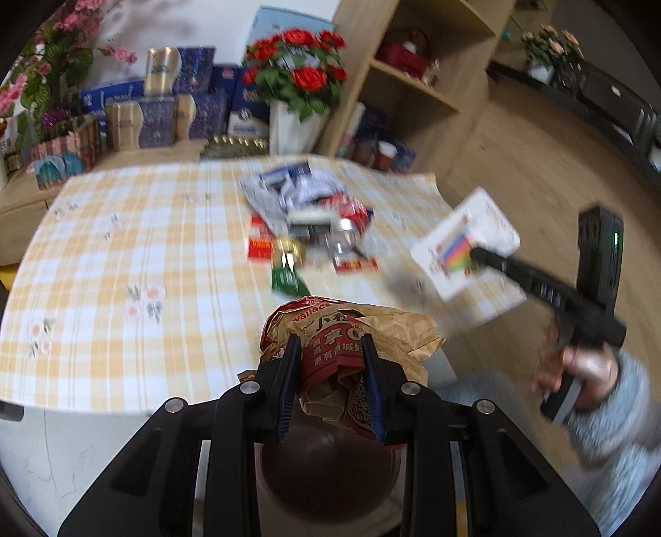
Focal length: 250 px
[INFO] foreground pick, pixel (238, 105) vs the dark brown bin located at (331, 467): The dark brown bin located at (331, 467)
[INFO] viewer distance to pixel (357, 281): 41.6 cm
[INFO] lens-to-pixel (253, 136) distance: 78.7 cm
[INFO] distance from camera to pixel (543, 336): 59.8 cm
[INFO] pixel (304, 59) depth: 42.4 cm
[INFO] pixel (135, 308) z distance from camera: 25.4 cm
[INFO] pixel (402, 206) distance to camera: 68.2 cm
